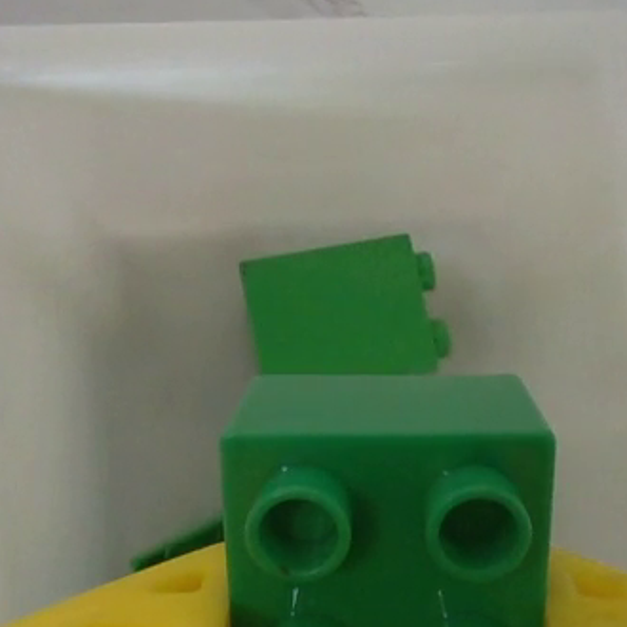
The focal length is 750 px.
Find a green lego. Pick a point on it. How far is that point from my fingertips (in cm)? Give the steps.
Where the fingertips would meet: pixel (388, 589), depth ≈ 9.5 cm
Green lego: pixel (390, 498), depth ≈ 6.9 cm
Ahead = object depth - fingertip depth = 6.9 - 9.5 = -2.6 cm
Right of the fingertips ≈ 0.0 cm
Down from the fingertips ≈ -1.7 cm
Straight-line distance = √(ahead² + right² + down²) = √((-2.6)² + 0.0² + (-1.7)²) = 3.1 cm
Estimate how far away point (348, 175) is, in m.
0.157
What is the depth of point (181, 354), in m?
0.188
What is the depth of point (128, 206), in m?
0.166
